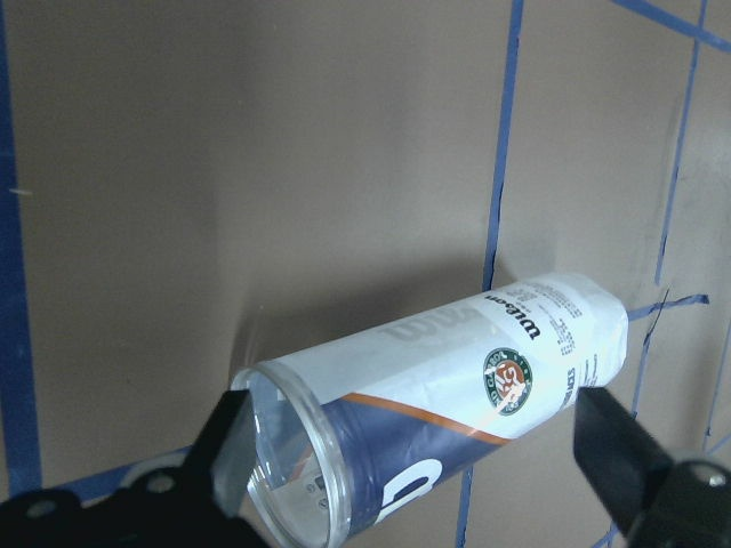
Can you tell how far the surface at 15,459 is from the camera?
182 mm, roughly.
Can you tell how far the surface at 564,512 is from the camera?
464 mm, roughly.
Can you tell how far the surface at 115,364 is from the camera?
197 mm, roughly.
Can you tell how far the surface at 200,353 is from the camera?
217 mm, roughly.
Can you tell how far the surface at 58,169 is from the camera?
173 mm, roughly.
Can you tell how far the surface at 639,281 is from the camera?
463 mm, roughly.
